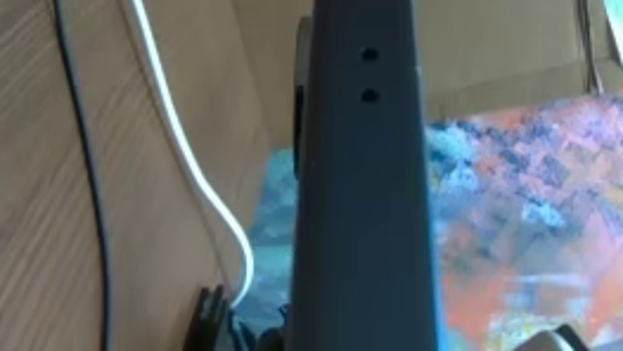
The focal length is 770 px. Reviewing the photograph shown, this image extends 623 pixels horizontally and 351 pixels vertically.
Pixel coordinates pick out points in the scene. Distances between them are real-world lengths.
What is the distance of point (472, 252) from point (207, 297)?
57.7 centimetres

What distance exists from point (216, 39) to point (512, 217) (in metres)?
0.530

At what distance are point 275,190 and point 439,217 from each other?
242mm

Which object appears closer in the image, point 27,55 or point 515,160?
point 27,55

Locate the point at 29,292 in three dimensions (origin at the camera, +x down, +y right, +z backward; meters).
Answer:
(0.060, -0.146, -0.418)

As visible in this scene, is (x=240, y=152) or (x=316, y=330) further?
(x=240, y=152)

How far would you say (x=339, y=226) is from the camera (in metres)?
0.079

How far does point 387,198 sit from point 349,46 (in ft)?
0.077

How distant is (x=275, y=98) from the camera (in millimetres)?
1030

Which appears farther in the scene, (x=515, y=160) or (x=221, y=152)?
(x=515, y=160)

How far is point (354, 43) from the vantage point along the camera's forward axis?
0.095 meters

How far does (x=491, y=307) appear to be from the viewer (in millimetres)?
1201

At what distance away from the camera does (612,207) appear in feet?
3.654

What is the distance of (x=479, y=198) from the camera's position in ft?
3.661

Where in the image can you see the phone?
(358, 190)

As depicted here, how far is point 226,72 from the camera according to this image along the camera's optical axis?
2.892 ft

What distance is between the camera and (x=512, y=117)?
1051 millimetres

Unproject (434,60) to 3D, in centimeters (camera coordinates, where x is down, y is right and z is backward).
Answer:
(-15.3, 16.4, -100.6)
